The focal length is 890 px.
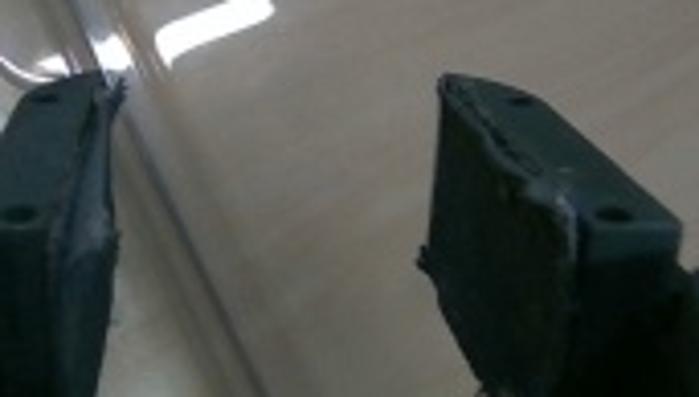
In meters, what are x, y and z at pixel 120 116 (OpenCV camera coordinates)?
(-0.026, -0.009, 0.100)

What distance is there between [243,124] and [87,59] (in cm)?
2.2

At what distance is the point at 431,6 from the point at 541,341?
0.08 m

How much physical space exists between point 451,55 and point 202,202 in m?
0.06

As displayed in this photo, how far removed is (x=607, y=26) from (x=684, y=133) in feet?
0.08

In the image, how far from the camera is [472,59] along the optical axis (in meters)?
0.14

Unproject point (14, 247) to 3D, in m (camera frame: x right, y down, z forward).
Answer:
(-0.026, 0.004, 0.067)

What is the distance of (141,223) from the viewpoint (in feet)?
0.32

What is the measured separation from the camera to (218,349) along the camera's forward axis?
0.346ft

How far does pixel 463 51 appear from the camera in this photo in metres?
0.14

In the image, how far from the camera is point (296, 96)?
117mm

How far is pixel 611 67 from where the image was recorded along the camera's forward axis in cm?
16.5

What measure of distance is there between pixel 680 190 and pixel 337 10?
0.07 meters

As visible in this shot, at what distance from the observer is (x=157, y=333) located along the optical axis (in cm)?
10.3

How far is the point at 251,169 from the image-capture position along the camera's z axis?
0.364ft

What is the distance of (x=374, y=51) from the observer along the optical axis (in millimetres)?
130

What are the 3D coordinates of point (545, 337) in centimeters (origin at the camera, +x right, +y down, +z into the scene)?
(1.5, 1.1, 7.5)
